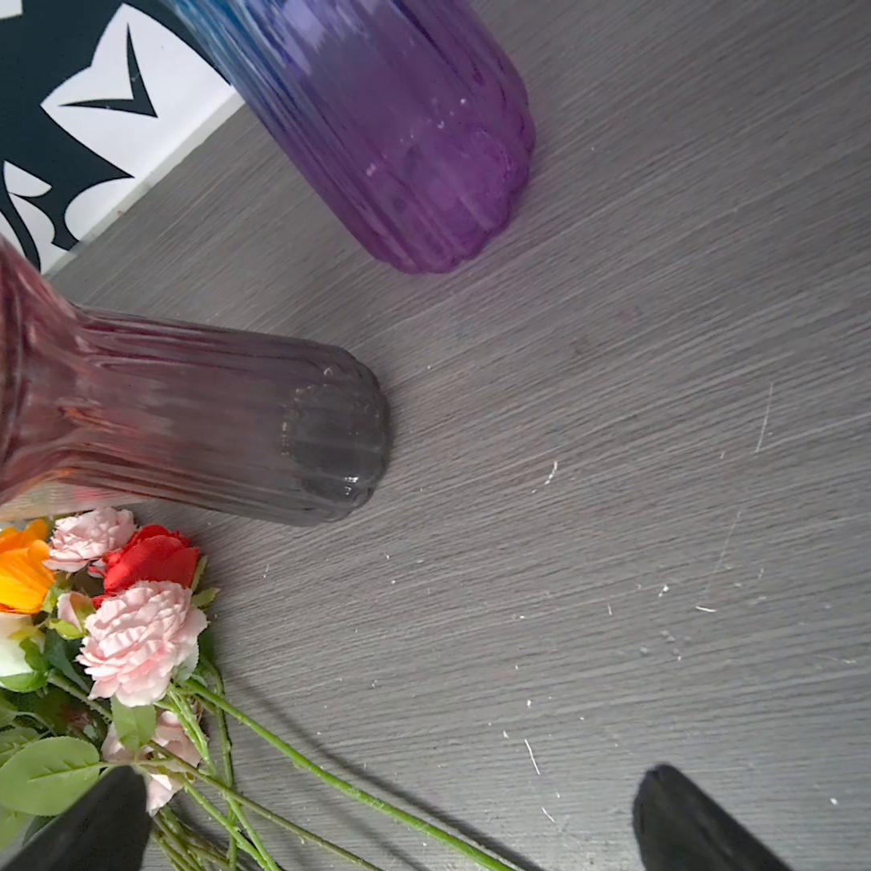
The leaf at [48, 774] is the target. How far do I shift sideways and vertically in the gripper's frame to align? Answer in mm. 229 millimetres to the left, 236 millimetres down
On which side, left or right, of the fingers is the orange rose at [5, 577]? left
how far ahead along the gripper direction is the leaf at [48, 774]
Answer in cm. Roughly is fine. around 18 centimetres
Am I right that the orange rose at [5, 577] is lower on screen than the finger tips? no
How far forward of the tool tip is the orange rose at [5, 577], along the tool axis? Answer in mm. around 262 millimetres
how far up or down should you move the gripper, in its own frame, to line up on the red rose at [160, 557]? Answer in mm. 120 millimetres down
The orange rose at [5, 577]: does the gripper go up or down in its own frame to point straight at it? down
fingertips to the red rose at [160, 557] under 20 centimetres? no
